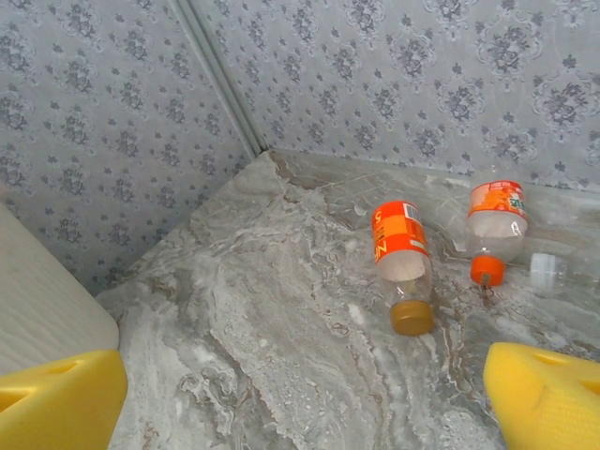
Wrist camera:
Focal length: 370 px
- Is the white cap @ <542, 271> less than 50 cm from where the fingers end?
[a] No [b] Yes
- [b] Yes
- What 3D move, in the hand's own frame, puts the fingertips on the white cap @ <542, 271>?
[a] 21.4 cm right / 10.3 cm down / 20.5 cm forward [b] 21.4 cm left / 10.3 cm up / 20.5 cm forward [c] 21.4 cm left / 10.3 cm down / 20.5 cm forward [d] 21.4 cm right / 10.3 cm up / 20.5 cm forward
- [a] 21.4 cm right / 10.3 cm down / 20.5 cm forward
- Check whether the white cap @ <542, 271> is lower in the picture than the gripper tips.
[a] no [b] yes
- [a] no
